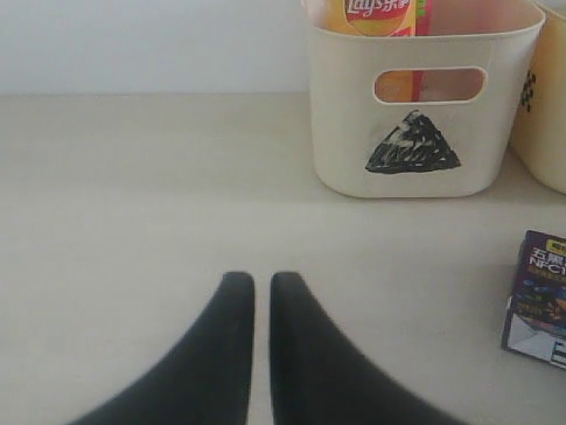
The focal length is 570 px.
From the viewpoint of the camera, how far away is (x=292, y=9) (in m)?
0.628

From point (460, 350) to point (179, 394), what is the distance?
31.3 centimetres

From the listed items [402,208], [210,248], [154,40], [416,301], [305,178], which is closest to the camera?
[416,301]

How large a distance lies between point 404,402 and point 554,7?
0.656 metres

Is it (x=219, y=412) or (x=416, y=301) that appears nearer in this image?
(x=219, y=412)

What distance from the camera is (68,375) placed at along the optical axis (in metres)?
0.346

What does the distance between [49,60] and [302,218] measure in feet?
1.307

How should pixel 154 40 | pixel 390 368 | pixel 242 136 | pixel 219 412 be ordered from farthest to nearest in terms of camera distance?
pixel 154 40 > pixel 242 136 > pixel 390 368 > pixel 219 412

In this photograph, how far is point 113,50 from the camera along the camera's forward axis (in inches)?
25.97

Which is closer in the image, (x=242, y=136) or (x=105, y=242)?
(x=105, y=242)

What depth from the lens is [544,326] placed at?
12.98 inches

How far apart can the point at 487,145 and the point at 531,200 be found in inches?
2.64

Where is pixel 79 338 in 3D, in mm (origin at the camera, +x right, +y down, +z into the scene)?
(-129, 80, 370)

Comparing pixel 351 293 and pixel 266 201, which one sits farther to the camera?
pixel 266 201

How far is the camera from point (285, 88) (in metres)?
0.683

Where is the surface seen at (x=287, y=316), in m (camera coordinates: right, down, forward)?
(0.001, 0.017, 0.097)

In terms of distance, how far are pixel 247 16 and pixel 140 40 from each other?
0.421 ft

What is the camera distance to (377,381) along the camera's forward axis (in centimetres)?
7.8

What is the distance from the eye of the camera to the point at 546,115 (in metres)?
0.469

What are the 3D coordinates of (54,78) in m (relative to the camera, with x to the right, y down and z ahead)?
(-0.276, -0.161, 0.682)

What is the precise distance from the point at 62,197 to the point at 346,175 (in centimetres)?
25.0

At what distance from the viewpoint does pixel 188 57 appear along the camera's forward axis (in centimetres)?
66.3

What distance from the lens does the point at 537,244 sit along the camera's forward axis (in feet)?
1.276
